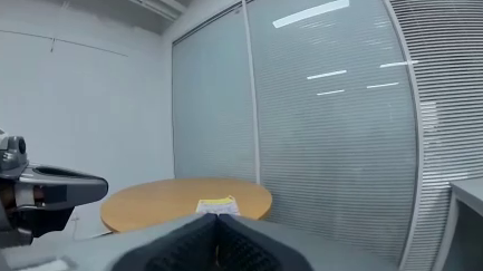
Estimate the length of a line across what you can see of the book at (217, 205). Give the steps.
Actual size ≈ 18.8 cm
Edges: (197, 205), (237, 205)
Size in pixels = 237 - 197 = 40 px
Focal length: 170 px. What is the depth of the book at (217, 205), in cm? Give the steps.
Depth = focal length · actual size / size in pixels = 170 · 18.8 / 40 = 79.9 cm
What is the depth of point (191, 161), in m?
1.779
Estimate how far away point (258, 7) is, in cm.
133.2
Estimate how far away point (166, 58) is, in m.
2.116
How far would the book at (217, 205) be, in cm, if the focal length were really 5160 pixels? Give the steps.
Depth = focal length · actual size / size in pixels = 5160 · 18.8 / 40 = 2425.2 cm
